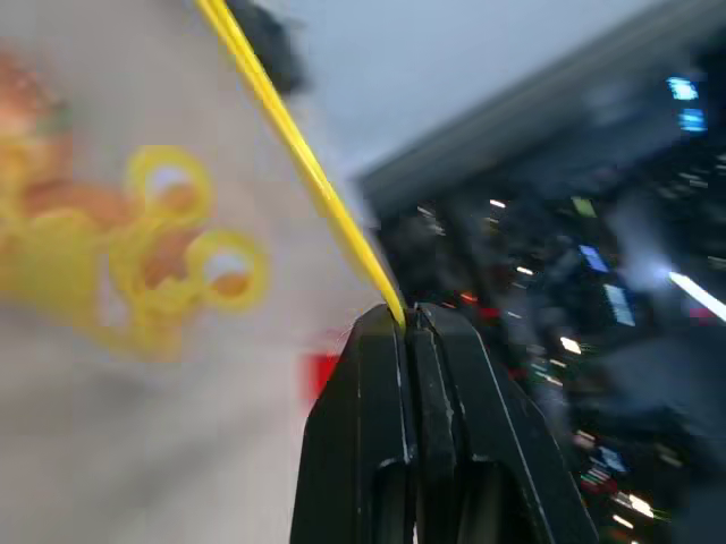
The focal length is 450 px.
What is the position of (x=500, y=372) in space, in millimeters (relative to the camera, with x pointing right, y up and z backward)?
(22, -15, -69)

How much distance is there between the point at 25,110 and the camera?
0.177 meters

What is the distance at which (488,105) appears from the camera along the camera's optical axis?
70.3cm

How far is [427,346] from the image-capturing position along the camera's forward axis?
7.4 centimetres

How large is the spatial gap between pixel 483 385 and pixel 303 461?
0.092 feet

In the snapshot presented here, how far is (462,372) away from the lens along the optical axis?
68 mm

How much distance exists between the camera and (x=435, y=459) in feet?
0.193

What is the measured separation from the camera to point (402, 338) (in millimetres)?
80

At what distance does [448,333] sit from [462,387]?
12 mm

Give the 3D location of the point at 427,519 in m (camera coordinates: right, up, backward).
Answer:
(0.009, -0.034, -0.062)

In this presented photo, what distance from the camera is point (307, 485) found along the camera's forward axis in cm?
5.7

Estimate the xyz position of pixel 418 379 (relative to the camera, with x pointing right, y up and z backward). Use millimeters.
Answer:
(9, -16, -67)

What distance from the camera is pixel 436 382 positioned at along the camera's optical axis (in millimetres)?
67

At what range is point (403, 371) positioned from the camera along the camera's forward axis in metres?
0.070

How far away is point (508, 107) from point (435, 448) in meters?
0.733
